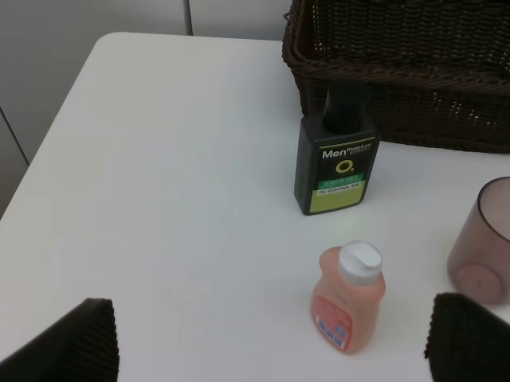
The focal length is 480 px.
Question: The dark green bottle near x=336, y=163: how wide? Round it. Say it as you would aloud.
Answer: eight centimetres

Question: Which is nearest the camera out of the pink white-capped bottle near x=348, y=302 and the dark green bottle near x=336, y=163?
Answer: the pink white-capped bottle

